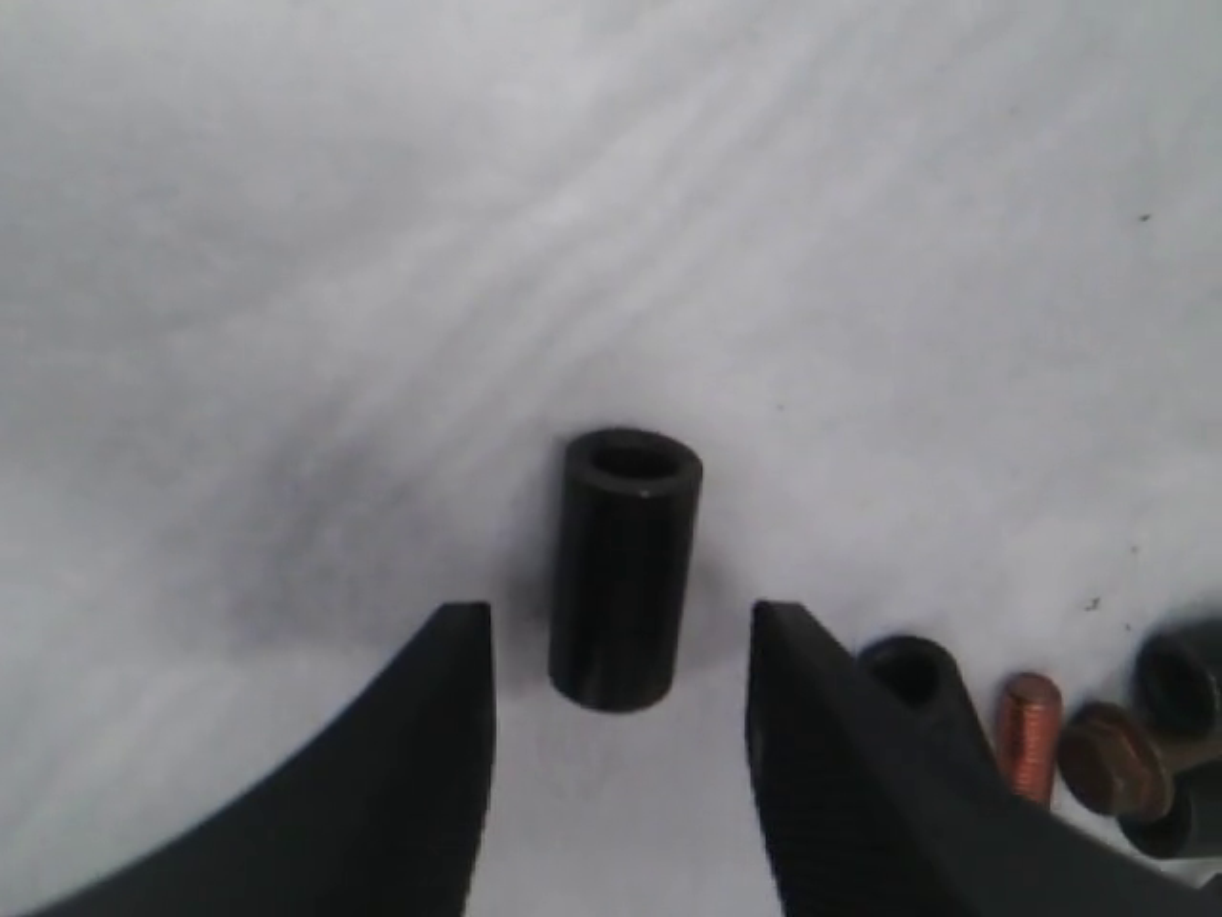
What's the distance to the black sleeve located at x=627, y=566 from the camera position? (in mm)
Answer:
Around 113 mm.
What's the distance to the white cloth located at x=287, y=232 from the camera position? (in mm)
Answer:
Around 103 mm.
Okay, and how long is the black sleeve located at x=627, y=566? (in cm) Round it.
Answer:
4 cm.
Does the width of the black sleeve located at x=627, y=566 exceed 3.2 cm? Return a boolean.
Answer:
false
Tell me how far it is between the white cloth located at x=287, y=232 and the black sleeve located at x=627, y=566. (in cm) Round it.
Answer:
Approximately 5 cm.
